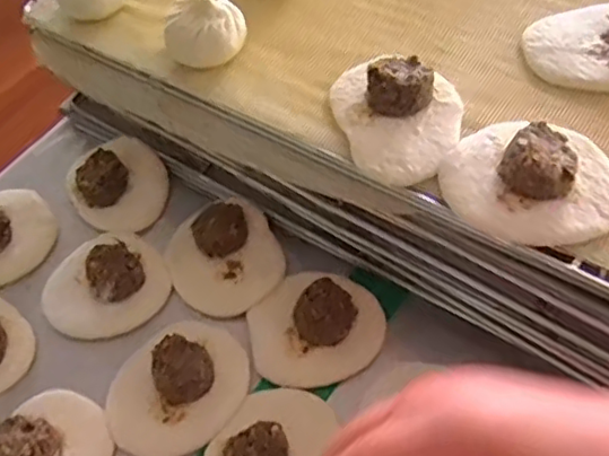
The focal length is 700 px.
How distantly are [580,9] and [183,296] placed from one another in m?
0.35

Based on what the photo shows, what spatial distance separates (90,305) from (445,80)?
11.54 inches

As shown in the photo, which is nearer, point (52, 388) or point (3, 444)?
point (3, 444)

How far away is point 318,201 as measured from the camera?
0.48m

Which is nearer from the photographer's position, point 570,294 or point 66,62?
point 570,294

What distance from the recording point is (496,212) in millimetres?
402

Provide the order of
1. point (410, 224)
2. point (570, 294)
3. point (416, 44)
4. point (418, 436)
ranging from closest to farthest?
1. point (418, 436)
2. point (570, 294)
3. point (410, 224)
4. point (416, 44)

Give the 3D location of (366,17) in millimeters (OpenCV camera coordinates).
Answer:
(45, -154, 516)

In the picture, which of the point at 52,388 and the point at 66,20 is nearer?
the point at 52,388

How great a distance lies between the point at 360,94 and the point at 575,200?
0.15 m

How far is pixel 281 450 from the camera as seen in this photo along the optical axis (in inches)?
16.21

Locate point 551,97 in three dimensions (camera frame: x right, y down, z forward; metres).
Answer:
(0.161, -0.085, 0.465)

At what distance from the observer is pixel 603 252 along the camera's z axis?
391mm

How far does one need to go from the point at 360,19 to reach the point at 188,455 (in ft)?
1.07

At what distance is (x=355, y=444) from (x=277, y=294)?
270 millimetres

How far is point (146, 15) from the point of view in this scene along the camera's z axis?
53.5 cm

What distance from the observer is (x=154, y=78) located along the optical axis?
1.621ft

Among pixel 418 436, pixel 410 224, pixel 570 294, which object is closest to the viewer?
pixel 418 436

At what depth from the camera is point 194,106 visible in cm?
49.1

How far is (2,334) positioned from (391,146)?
0.29 meters

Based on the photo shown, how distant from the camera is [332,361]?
468 millimetres

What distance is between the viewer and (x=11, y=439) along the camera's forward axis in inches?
16.46

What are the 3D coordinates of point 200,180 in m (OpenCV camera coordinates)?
(-0.084, -0.039, 0.561)
